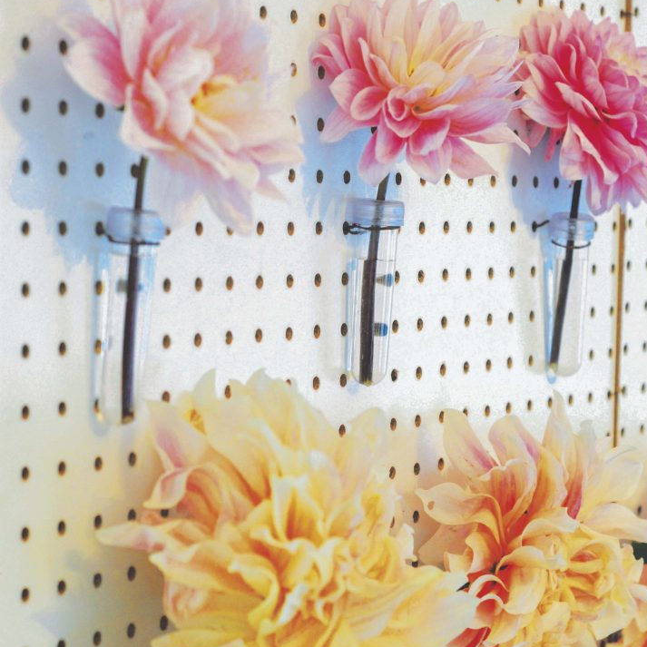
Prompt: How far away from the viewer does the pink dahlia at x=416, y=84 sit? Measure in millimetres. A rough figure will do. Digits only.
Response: 773

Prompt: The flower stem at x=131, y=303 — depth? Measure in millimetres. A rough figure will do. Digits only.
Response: 729

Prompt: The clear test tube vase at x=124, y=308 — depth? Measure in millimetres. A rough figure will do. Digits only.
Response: 730

